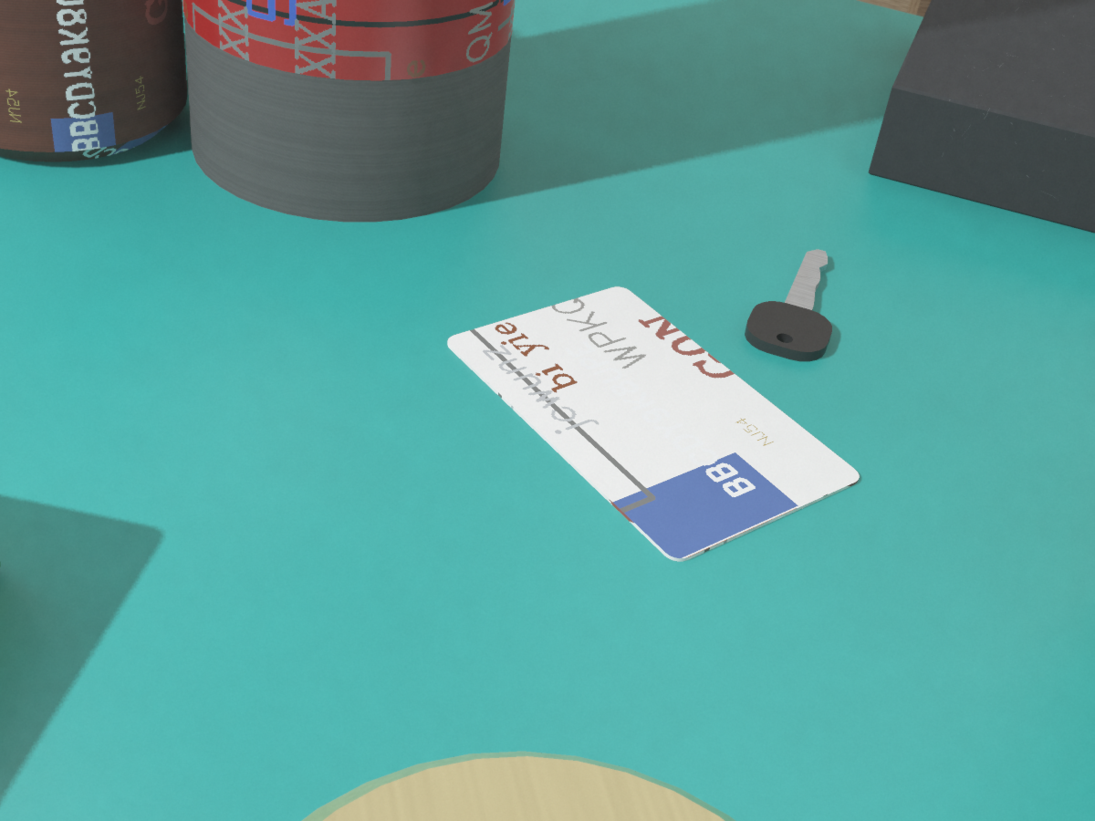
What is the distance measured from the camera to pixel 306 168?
346mm

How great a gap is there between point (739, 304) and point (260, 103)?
0.131m

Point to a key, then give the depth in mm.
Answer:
[793,317], 336 mm

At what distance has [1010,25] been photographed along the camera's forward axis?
445 millimetres

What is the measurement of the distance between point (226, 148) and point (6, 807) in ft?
0.645

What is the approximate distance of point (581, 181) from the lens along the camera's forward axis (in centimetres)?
38.8

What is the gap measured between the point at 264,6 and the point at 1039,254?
0.223m

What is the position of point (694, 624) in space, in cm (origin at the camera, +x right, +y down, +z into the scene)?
(2.8, 4.0, 25.2)

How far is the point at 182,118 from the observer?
1.288 feet

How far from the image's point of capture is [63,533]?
9.96 inches

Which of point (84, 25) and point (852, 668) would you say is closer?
point (852, 668)

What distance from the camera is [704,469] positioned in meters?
0.288

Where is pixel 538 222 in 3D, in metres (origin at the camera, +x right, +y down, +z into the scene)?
(-0.002, -0.051, 0.366)

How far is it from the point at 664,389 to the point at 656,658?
8.2 cm

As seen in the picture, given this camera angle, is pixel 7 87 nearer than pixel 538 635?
No

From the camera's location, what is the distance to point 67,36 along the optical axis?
13.35 inches

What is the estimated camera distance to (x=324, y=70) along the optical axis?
33.0 centimetres

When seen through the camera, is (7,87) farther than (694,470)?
Yes
